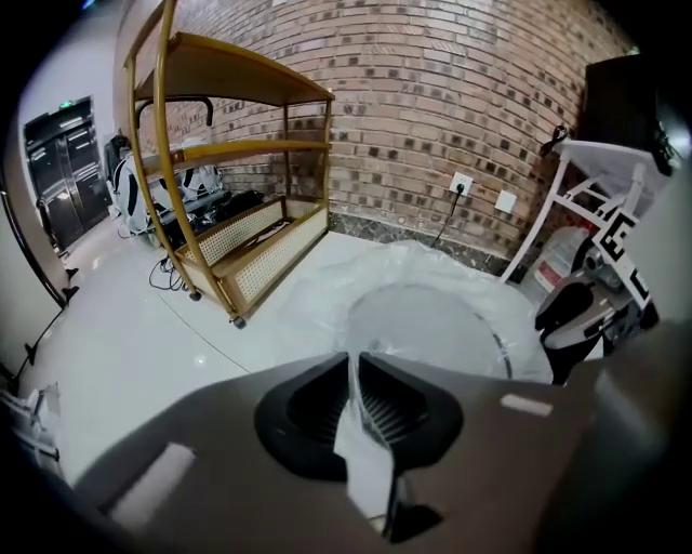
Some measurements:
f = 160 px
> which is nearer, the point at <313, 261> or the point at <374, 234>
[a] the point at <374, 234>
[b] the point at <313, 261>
b
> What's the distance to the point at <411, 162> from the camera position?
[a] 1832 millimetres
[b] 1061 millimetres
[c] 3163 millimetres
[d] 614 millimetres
d
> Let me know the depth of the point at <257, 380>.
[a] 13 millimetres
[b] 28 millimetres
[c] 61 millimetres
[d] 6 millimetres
c
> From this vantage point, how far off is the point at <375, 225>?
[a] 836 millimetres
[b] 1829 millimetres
a
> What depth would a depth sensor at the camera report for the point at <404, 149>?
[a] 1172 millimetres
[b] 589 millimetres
b
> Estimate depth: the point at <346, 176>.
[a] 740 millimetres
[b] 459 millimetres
a
